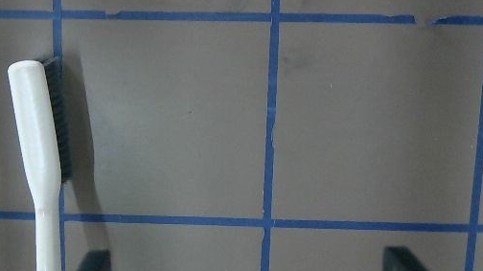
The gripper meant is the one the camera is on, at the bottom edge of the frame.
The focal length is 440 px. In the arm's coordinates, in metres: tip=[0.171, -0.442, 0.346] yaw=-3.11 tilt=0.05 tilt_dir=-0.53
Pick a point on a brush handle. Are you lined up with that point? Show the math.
Brush handle: pixel (47, 217)
Going straight down, the gripper lands at: (236, 128)
Offset right in the image ≈ -0.199 m
Offset up in the image ≈ -0.085 m
Image right, in the arm's axes = (cos(yaw), sin(yaw)) = (cos(-3.11), sin(-3.11)) = (-1.000, -0.032)
Image up, in the arm's axes = (-sin(yaw), cos(yaw)) = (0.032, -1.000)
Move = offset right × image right + offset up × image up = -0.199 × (-1.000, -0.032) + (-0.085) × (0.032, -1.000) = (0.196, 0.091) m
Goal = tip + move = (0.171, -0.442) + (0.196, 0.091) = (0.367, -0.351) m
Distance to move = √(0.196² + 0.091²) = 0.216 m
Lined up (within 0.02 m)? 0.216 ≥ 0.02, so no
